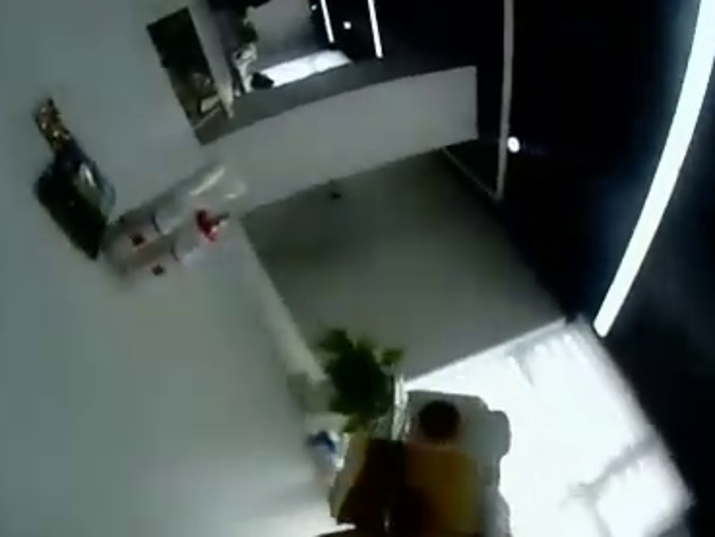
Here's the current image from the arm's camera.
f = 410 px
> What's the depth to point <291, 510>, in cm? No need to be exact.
69 cm.
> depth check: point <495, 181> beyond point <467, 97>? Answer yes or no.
Yes.
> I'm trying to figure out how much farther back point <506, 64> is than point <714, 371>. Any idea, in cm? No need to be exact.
71 cm.
